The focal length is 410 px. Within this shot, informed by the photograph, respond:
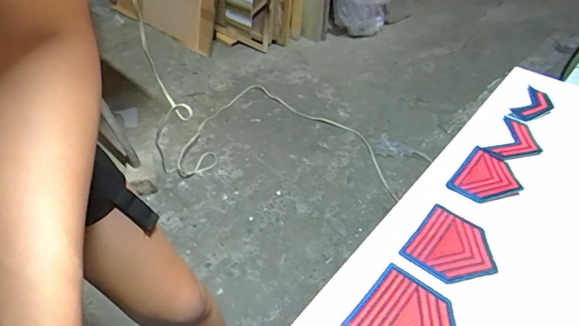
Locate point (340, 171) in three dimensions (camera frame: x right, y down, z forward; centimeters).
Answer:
(17.0, 2.9, 137.7)

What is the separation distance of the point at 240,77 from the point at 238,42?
0.282 m

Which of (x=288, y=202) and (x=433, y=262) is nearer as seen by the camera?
(x=433, y=262)

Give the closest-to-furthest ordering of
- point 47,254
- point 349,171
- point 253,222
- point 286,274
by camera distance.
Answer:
point 47,254 → point 286,274 → point 253,222 → point 349,171

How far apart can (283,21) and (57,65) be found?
1.768 m

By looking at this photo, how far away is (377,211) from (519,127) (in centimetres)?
85.6

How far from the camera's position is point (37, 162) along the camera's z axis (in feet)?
0.828

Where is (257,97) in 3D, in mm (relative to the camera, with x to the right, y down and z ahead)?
(-131, -268, 1687)

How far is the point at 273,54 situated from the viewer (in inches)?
74.81

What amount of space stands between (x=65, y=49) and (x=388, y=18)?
6.366ft

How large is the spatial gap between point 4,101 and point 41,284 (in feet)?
0.398

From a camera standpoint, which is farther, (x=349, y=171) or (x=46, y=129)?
(x=349, y=171)

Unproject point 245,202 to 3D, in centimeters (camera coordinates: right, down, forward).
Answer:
(-14.0, 12.3, 129.3)

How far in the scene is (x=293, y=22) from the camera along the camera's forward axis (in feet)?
6.441

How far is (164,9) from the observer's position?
80.91 inches

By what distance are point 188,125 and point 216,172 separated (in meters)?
0.289

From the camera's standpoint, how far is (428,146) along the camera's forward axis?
1445 millimetres

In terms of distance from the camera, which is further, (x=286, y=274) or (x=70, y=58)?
(x=286, y=274)

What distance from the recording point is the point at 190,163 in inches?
55.35

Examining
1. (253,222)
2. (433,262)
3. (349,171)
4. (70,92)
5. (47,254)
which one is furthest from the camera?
(349,171)

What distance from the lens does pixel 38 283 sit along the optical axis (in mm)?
232

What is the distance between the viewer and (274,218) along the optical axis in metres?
1.246

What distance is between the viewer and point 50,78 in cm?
26.7
